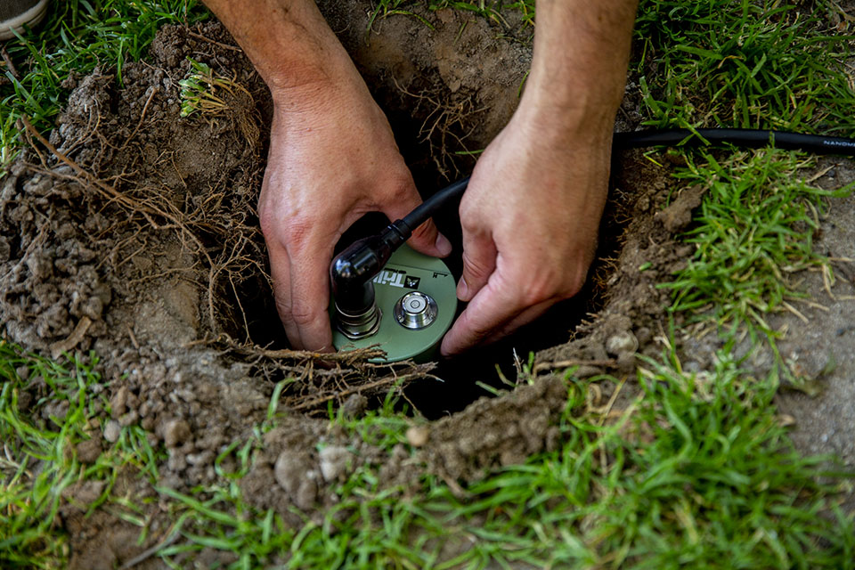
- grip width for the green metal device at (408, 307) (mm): 80
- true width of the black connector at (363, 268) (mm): 24
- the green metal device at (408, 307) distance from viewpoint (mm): 634
